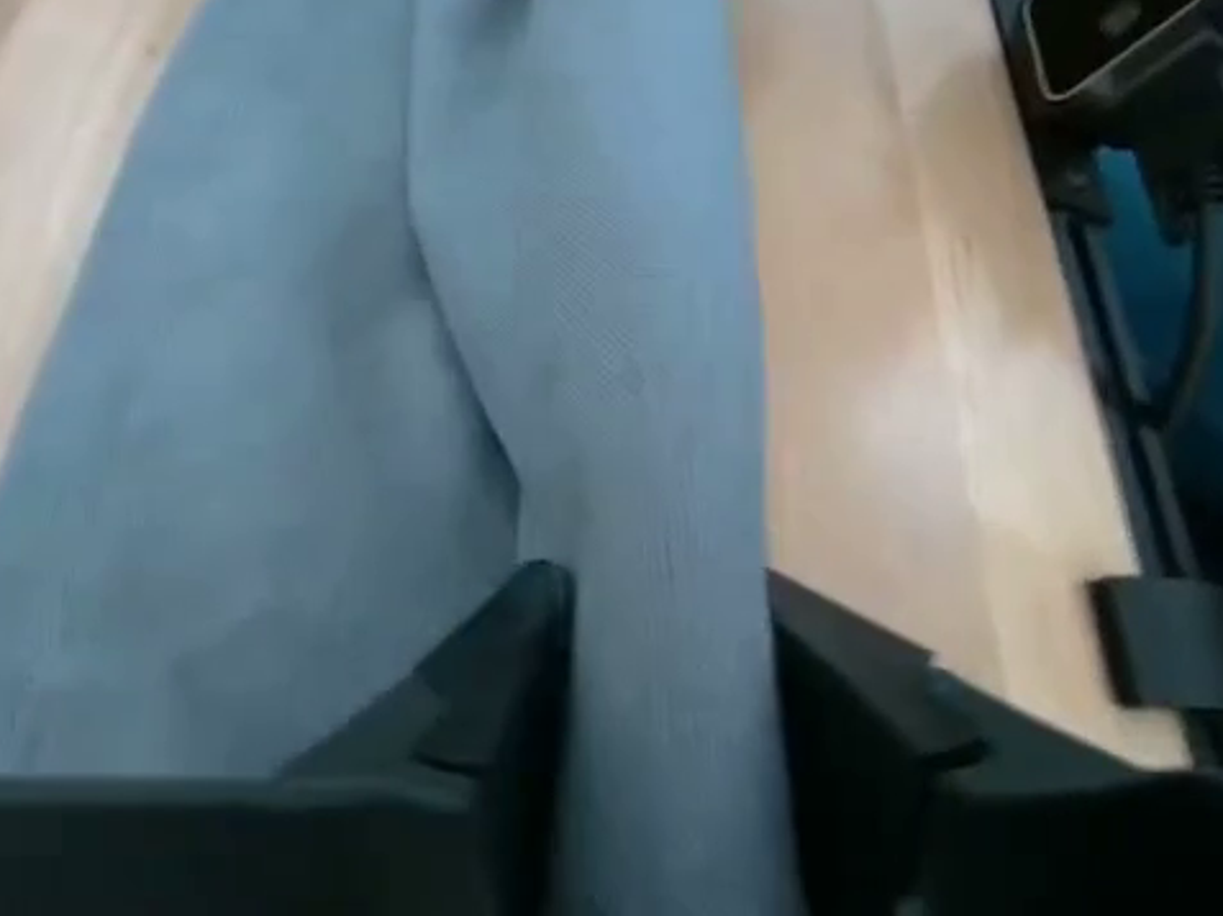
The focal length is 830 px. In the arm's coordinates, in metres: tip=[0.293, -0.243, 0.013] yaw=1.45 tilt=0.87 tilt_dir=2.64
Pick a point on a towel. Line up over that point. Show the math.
Towel: at (593, 429)
Spot straight below the gripper: (637, 607)
Offset right in the picture ≈ -0.011 m
Offset up in the picture ≈ 0.019 m
Picture right, in the arm's axes = (cos(yaw), sin(yaw)) = (cos(1.45), sin(1.45)) = (0.121, 0.993)
Picture up, in the arm's axes = (-sin(yaw), cos(yaw)) = (-0.993, 0.121)
Move = offset right * picture right + offset up * picture up = -0.011 * (0.121, 0.993) + 0.019 * (-0.993, 0.121) = (-0.020, -0.009) m
Target = tip + move = (0.293, -0.243) + (-0.020, -0.009) = (0.273, -0.252) m
Distance to move = sqrt((-0.020)^2 + (-0.009)^2) = 0.022 m
Lined up already (within 0.02 m)? 0.022 >= 0.02, so no
